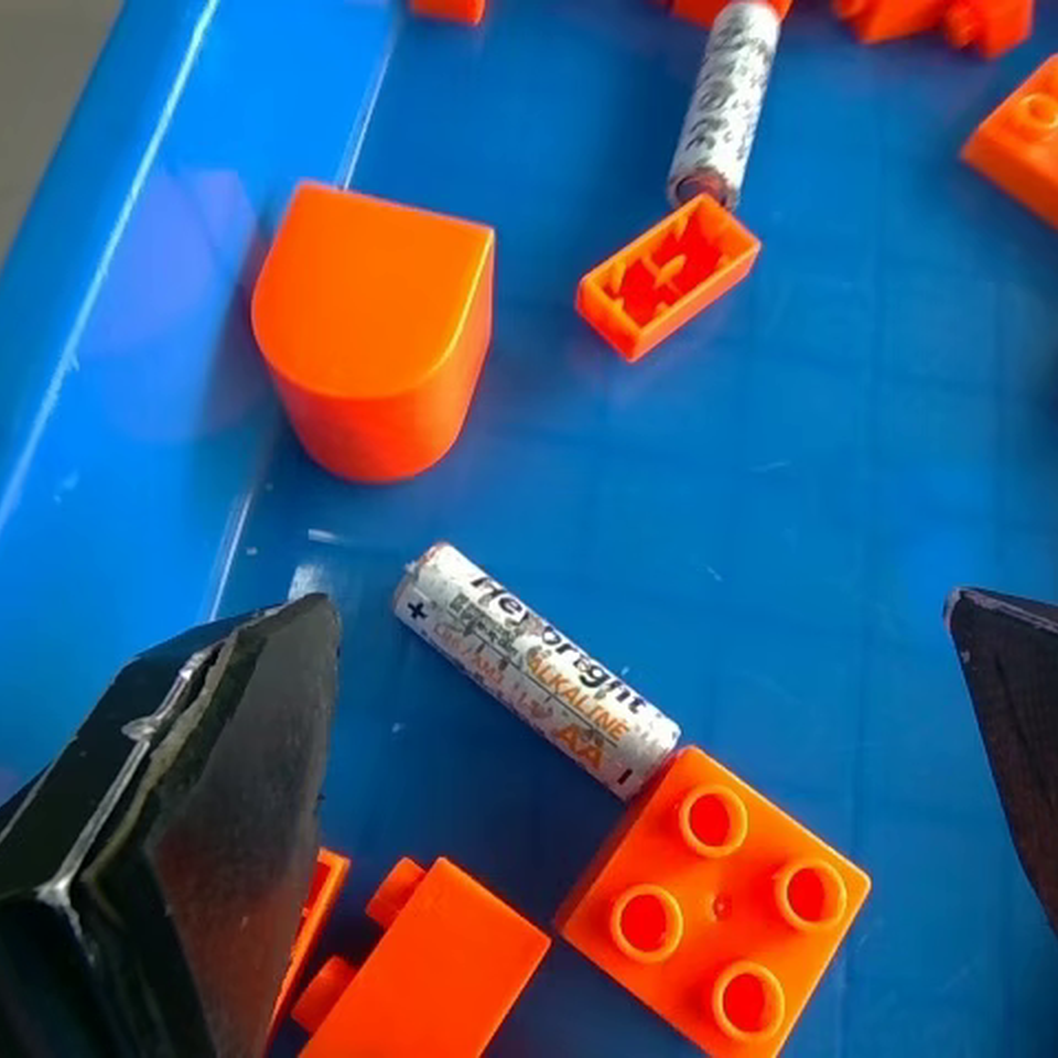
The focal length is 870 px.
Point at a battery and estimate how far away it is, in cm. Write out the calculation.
Location: (534, 668)
Edges: (408, 568), (655, 767)
Size in pixels = sqrt((655 - 408)^2 + (767 - 568)^2) = 317 px
Actual size: about 4.6 cm
Depth = focal length * actual size / size in pixels = 870 * 4.6 / 317 = 12.6 cm
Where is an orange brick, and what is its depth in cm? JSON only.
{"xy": [717, 900], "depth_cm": 11.1}
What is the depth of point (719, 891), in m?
0.112
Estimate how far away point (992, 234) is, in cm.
17.1
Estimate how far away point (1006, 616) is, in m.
0.085
